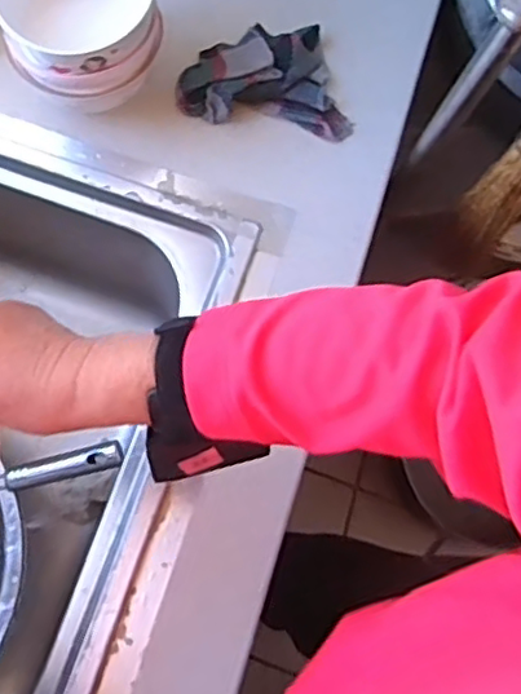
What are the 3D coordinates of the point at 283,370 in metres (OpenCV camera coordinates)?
(0.010, 0.009, 0.358)

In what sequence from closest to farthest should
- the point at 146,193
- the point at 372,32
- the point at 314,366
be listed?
the point at 314,366 → the point at 146,193 → the point at 372,32

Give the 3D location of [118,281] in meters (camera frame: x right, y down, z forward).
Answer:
(-0.138, -0.064, 0.707)

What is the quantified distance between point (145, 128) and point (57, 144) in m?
0.078

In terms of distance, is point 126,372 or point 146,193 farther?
point 146,193

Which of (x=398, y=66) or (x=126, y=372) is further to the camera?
(x=398, y=66)

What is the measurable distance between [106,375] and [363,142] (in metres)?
0.344

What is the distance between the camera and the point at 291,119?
2.037ft

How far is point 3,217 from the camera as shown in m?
0.706

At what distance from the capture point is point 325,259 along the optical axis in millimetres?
595

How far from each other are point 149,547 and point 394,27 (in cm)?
48.7

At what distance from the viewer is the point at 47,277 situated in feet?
2.476

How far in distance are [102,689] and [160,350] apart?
259 millimetres

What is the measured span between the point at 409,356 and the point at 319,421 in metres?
0.061

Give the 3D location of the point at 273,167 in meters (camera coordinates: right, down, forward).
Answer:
(0.011, -0.153, 0.615)

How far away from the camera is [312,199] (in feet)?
1.995

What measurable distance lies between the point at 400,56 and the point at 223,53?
16.1cm

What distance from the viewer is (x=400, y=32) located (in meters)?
0.654

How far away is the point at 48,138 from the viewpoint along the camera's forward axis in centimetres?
60.6

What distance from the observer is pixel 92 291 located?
0.743 m

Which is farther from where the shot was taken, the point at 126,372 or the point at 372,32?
the point at 372,32

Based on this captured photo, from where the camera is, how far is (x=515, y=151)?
1.826ft

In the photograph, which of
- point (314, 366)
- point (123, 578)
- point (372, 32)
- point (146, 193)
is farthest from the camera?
point (372, 32)
